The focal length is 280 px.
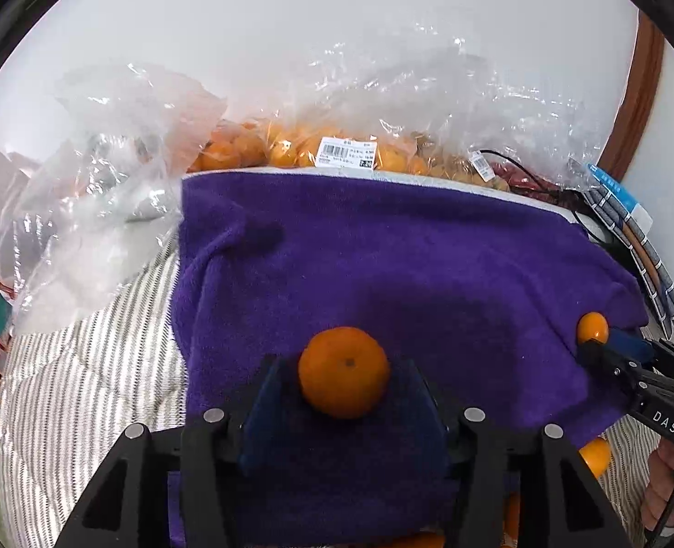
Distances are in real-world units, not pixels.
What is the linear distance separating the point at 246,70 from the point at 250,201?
0.703 ft

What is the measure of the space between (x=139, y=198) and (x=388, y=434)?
0.207 meters

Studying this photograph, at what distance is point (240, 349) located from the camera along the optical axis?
0.120m

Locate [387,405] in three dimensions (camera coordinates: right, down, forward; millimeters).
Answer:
(25, 65, 128)

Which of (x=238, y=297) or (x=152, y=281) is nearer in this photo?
(x=238, y=297)

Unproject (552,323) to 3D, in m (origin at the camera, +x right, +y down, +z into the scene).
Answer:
(0.168, 0.036, 0.170)

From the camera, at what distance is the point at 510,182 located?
327 millimetres

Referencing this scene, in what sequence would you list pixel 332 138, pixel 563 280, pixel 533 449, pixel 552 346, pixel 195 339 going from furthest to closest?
pixel 332 138
pixel 563 280
pixel 552 346
pixel 195 339
pixel 533 449

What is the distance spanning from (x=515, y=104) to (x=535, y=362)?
13.44 inches

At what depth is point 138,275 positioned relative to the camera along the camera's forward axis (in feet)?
0.561

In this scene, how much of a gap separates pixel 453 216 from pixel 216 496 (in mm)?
244

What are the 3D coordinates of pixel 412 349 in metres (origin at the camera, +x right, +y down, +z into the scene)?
(0.043, 0.043, 0.152)

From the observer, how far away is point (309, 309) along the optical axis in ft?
0.528

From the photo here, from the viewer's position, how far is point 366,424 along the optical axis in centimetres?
12.0

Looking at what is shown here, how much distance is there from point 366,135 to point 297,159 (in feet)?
0.252

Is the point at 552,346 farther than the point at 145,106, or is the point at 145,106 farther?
the point at 552,346

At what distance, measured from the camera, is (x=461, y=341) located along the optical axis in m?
0.160

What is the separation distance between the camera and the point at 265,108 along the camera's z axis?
283 millimetres

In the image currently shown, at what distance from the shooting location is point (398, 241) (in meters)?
0.213

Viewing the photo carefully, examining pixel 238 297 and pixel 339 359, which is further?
pixel 238 297

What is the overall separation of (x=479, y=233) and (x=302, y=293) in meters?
0.168

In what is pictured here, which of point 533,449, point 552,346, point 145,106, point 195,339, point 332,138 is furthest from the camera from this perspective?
point 332,138

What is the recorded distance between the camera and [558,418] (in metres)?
0.123
